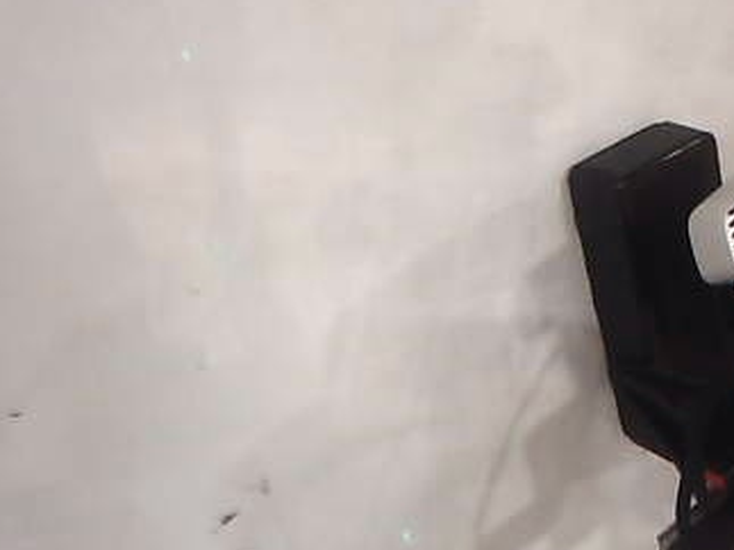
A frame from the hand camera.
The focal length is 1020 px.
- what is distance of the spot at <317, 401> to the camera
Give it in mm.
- I'd say 337 millimetres.
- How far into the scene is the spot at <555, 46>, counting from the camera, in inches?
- It's roughly 13.3 inches from the lens.
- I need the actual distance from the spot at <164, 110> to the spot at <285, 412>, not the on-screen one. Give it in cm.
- approx 10.1 centimetres
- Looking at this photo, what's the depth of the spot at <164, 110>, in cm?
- Close to 29.2 centimetres.
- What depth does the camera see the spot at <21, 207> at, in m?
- It's roughly 0.284 metres from the lens.
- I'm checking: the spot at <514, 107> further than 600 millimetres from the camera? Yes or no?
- No
